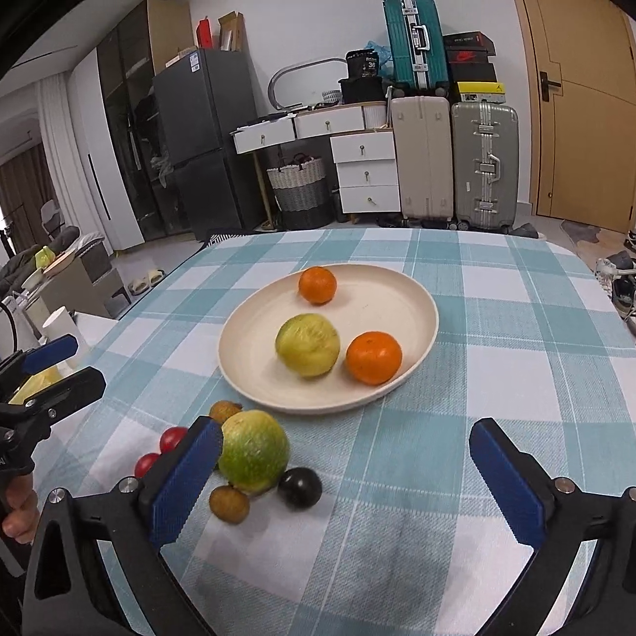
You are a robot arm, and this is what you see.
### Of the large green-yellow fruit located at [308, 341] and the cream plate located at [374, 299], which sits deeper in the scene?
cream plate

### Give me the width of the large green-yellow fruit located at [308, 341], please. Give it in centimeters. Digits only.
5.4

